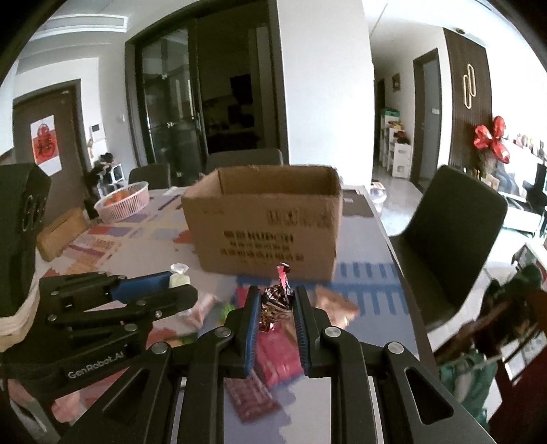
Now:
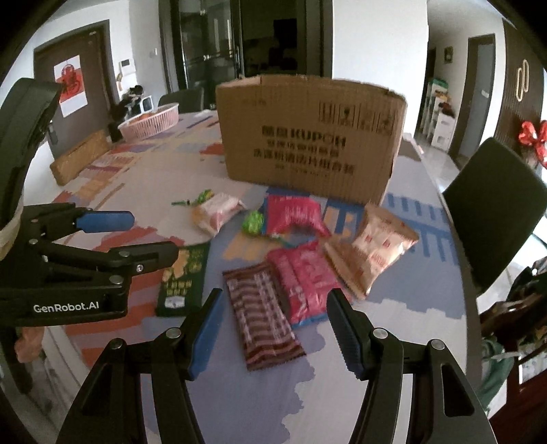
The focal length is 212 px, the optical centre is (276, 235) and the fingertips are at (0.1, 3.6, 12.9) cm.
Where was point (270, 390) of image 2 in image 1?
[261, 434]
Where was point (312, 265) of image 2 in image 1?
[278, 343]
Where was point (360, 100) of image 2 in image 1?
[299, 205]
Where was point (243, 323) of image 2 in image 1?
[233, 392]
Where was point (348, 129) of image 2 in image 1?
[293, 228]
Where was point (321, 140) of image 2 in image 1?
[273, 239]
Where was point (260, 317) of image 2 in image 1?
[244, 386]
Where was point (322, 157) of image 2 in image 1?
[276, 251]
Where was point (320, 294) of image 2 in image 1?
[286, 365]
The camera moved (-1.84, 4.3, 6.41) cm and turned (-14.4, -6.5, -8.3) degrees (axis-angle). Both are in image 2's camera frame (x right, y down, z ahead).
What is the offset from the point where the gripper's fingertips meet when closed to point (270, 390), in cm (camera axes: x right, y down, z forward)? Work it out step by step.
In image 1: (261, 434)
Lens distortion: too large to triangulate
Depth by eye: about 12.7 cm
Right of the camera: about -0.5 cm
Down from the camera: about 11.7 cm
Offset = (right, down, depth) - fingertips = (-0.5, 11.7, 12.7) - (0.1, 3.6, 12.9) = (-0.6, 8.1, -0.2) cm
If I closed now, would that point be between the fingertips? no
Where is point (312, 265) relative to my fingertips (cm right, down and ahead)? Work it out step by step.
In image 1: (278, 343)
Lens distortion: too large to triangulate
Depth by eye: about 18.8 cm
Right of the camera = (x - centre x) * depth / focal length = (312 - 276) * 18.8 / 212 = 3.2 cm
Down from the camera = (y - centre y) * depth / focal length = (265 - 235) * 18.8 / 212 = 2.7 cm
Offset = (right, down, depth) - fingertips = (3.2, 2.7, 18.8) - (0.1, 3.6, 12.9) = (3.1, -0.9, 5.9) cm
If I closed now, would that point be between the fingertips? no
